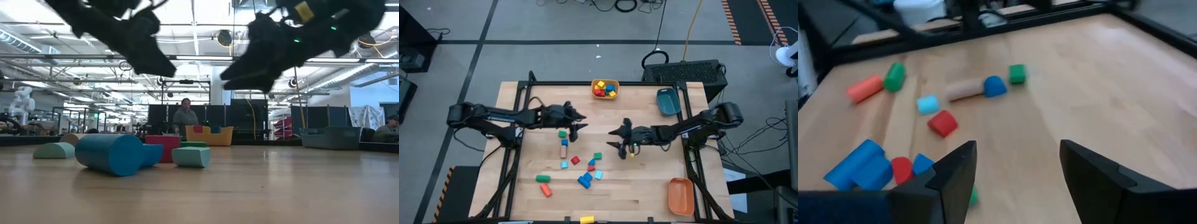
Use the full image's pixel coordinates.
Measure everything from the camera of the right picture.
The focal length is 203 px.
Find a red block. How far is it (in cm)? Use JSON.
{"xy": [943, 123], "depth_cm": 28.6}
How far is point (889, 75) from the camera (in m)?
0.37
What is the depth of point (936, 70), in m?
0.42
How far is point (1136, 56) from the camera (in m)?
0.38
